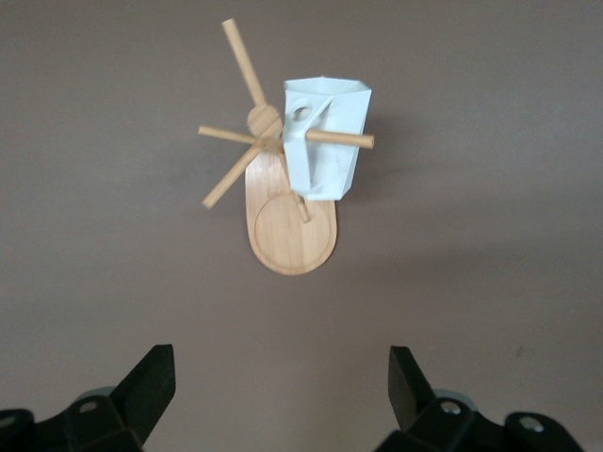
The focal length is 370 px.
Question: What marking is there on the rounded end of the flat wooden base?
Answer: There is a circular outline on the rounded end of the base.

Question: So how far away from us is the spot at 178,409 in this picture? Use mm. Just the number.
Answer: 616

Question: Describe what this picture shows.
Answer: A pale blue mug hangs on a wooden peg stand with a rounded base, on a plain greyish-brown surface, with two black gripper fingers at the bottom of the view.

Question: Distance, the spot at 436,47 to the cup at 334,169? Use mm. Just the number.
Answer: 355

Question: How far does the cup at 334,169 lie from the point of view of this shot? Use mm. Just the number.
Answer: 318

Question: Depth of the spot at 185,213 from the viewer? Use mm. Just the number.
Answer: 574

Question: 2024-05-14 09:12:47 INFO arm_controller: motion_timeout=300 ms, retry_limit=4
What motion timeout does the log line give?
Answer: 300 ms

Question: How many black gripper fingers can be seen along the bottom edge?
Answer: Two

